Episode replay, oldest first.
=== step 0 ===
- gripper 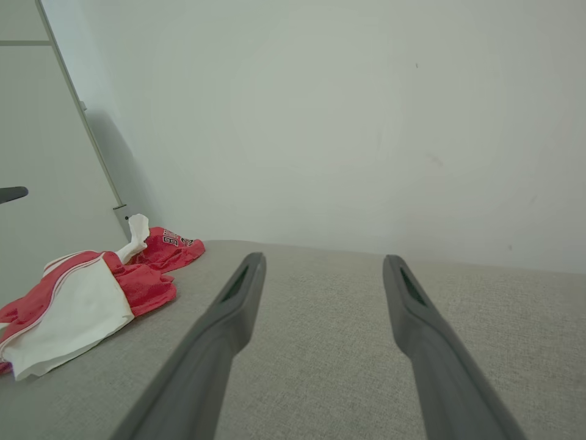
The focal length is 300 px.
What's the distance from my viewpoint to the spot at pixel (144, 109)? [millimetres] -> ~970 millimeters
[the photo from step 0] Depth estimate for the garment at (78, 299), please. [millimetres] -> ~359 millimeters
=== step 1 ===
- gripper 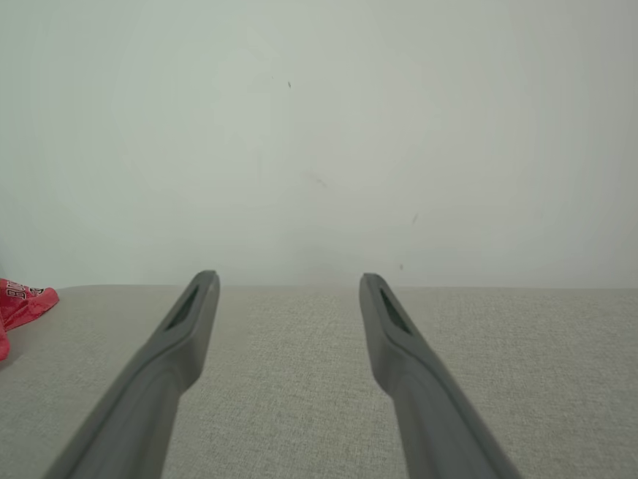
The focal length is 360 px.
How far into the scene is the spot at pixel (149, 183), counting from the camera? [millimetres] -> ~719 millimeters
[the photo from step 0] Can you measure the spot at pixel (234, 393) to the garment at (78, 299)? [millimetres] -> ~239 millimeters
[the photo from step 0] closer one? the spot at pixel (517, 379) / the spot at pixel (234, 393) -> The spot at pixel (517, 379)
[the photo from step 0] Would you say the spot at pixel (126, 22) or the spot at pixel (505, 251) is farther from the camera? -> The spot at pixel (126, 22)
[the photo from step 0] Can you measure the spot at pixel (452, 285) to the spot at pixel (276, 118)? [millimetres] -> ~540 millimeters
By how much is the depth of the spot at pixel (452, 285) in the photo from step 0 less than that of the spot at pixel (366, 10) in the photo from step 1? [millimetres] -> 204 millimeters
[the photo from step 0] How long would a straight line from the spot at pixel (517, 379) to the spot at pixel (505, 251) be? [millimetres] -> ~416 millimeters
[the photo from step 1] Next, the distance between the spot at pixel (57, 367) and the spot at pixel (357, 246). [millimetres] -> ~476 millimeters
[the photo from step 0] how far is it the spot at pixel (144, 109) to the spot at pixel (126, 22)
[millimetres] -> ~231 millimeters
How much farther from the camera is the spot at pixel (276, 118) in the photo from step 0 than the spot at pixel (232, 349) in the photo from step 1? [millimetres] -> 379 millimeters
